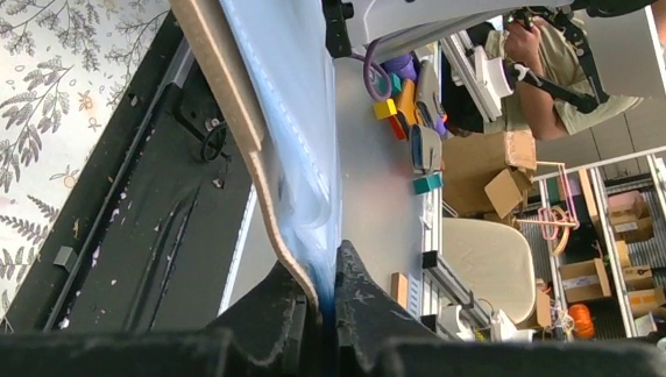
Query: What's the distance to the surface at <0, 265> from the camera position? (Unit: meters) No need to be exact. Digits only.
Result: 0.3
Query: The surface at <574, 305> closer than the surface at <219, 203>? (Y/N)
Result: N
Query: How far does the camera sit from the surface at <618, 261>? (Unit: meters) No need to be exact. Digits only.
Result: 3.8
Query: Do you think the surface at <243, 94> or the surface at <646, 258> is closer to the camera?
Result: surface at <243, 94>
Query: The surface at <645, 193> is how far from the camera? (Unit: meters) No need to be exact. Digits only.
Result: 4.0
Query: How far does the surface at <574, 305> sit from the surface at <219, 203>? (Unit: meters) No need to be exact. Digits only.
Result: 4.0
